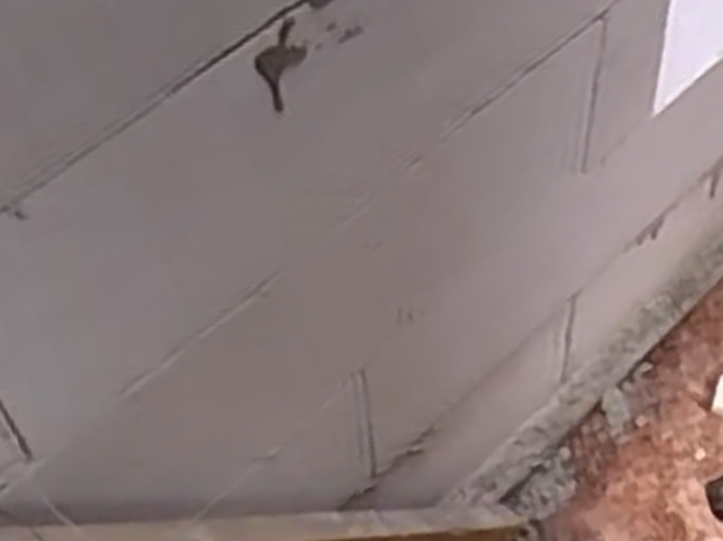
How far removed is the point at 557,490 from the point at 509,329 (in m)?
0.332

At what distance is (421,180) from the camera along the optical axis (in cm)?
87.5

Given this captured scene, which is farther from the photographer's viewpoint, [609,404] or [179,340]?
[609,404]

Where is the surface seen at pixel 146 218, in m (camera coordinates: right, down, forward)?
(-0.112, -0.027, 0.669)

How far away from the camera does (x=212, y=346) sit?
2.623ft

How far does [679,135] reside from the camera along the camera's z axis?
1194mm

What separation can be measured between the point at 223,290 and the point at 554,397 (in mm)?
727

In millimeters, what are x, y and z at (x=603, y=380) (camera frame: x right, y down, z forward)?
(285, 130, 1455)

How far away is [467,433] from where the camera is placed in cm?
124.8

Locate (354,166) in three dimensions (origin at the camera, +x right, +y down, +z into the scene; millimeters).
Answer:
(-4, -65, 791)

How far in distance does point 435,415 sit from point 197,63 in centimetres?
61.1

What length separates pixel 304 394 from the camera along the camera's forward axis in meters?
0.944

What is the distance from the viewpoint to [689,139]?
4.019ft

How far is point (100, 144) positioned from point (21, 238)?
0.189ft

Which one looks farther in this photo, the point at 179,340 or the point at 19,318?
the point at 179,340

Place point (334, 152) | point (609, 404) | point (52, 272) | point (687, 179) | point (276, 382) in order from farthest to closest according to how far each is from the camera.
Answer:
1. point (609, 404)
2. point (687, 179)
3. point (276, 382)
4. point (334, 152)
5. point (52, 272)

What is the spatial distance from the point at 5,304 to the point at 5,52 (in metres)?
0.146

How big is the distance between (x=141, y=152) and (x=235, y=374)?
0.251 metres

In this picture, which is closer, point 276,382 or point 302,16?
point 302,16

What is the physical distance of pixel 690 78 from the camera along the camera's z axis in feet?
3.798

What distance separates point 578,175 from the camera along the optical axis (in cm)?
108.0

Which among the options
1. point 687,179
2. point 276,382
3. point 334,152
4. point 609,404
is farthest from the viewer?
point 609,404

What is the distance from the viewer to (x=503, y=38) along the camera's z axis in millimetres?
821
